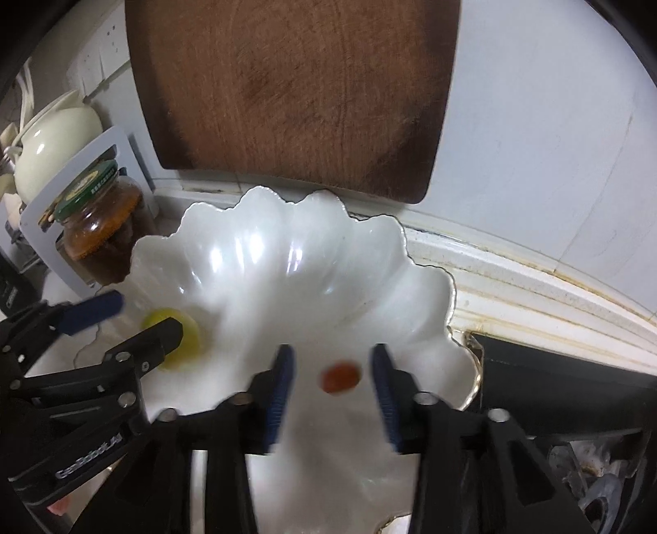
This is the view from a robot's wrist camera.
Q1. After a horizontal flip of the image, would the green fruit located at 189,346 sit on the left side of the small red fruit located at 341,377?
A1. no

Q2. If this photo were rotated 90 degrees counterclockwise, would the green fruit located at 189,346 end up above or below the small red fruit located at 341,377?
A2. below

